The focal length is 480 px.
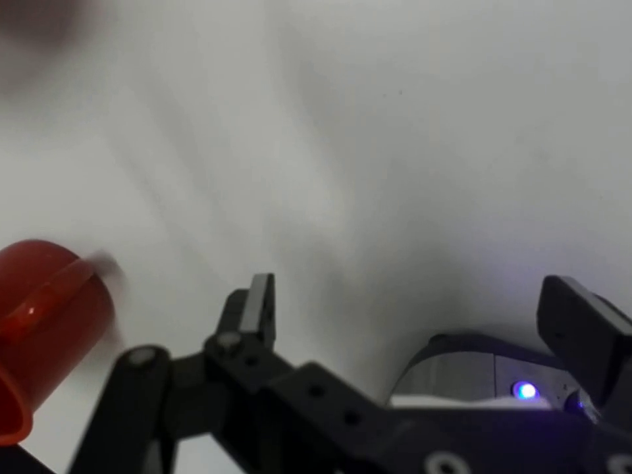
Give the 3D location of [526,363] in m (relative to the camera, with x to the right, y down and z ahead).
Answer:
(0.097, 0.058, 0.223)

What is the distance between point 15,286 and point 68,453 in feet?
0.826

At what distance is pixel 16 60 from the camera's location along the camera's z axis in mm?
235

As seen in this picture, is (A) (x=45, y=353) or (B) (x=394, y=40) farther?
(A) (x=45, y=353)

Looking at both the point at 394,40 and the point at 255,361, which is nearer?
the point at 255,361

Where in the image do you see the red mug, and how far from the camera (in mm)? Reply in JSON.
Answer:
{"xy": [0, 336], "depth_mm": 234}

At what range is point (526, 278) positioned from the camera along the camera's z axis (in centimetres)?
21.8

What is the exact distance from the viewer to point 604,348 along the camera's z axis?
127 mm

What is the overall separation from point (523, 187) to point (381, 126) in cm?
6.3

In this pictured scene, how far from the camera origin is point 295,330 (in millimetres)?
274

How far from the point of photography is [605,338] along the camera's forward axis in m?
0.126

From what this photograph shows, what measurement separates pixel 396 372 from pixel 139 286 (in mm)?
160

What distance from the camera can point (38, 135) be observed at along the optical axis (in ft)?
0.835

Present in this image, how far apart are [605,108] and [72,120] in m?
0.238

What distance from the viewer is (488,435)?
0.087 m

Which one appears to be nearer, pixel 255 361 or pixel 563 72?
pixel 255 361

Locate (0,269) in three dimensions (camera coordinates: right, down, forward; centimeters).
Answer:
(-17.2, 1.8, 26.4)

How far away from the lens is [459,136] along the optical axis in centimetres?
19.5
